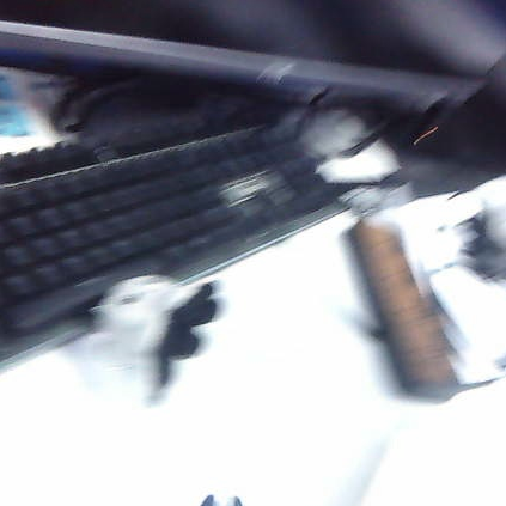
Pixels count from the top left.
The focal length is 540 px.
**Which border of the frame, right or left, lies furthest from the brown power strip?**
left

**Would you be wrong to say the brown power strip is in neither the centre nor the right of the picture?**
yes

